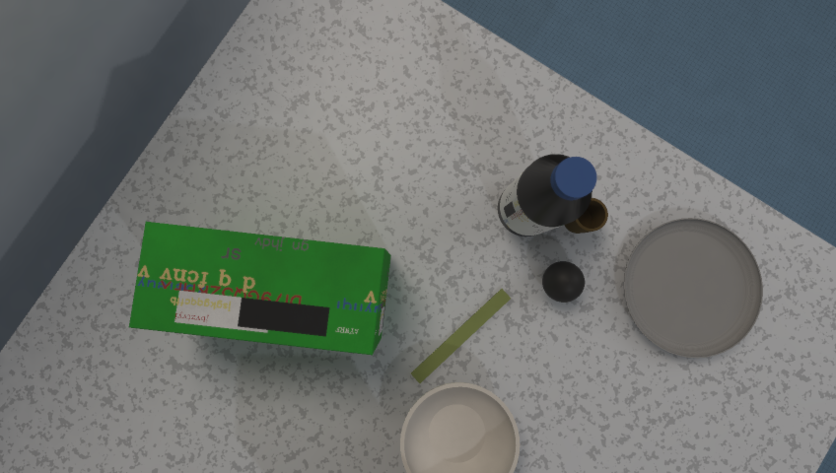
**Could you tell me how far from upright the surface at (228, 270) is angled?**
90°.

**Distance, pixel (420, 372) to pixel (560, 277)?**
6.6 inches.

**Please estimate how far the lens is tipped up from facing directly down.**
5°.

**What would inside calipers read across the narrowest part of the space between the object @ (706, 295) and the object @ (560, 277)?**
1.7 inches.

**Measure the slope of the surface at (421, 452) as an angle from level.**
40°.

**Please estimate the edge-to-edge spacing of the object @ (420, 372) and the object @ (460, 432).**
0.8 inches.

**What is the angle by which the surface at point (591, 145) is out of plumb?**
90°.

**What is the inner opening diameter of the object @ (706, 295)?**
5.4 inches.

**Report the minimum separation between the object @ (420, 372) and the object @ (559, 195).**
2.3 inches.

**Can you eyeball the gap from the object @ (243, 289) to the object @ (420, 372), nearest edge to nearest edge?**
1.8 inches.

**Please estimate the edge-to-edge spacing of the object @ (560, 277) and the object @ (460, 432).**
4.2 inches.

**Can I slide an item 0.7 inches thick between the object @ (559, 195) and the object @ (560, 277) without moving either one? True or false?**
True.

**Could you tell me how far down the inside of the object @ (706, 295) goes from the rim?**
0.4 inches.

